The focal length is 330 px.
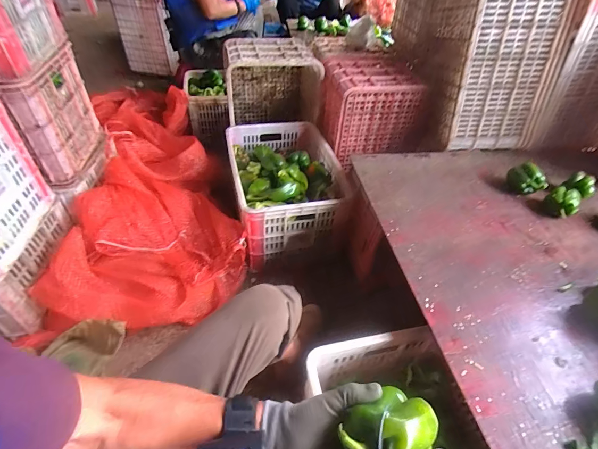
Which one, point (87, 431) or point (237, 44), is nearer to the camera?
point (87, 431)

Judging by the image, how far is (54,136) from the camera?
919 millimetres

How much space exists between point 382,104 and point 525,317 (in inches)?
31.58

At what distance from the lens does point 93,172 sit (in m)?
1.104

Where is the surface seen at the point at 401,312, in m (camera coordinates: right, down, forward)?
(0.372, 0.318, 1.180)

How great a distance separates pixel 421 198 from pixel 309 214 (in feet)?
1.063

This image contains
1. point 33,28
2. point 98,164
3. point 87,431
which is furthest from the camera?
point 98,164

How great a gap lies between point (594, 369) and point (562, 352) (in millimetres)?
50

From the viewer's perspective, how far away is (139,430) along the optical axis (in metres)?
0.347

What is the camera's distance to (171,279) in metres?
0.977

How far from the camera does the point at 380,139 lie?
1244mm

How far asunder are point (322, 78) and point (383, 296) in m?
0.864

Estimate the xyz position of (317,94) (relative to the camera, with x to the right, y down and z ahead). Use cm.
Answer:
(7.7, -54.8, 137.5)

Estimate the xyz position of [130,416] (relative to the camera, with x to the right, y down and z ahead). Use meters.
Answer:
(-0.181, 0.206, 0.350)

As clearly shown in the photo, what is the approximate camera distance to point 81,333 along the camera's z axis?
0.781 metres

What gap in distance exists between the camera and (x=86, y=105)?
1113 millimetres

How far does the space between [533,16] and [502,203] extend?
0.535 meters

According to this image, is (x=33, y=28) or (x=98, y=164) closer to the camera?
(x=33, y=28)

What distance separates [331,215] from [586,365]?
66.0 centimetres

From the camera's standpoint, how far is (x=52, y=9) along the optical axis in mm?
1008

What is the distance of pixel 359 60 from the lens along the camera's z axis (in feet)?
4.311

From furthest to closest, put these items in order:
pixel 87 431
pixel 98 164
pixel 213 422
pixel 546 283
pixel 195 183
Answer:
pixel 195 183 > pixel 98 164 > pixel 546 283 > pixel 213 422 > pixel 87 431

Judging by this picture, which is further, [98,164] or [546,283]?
[98,164]
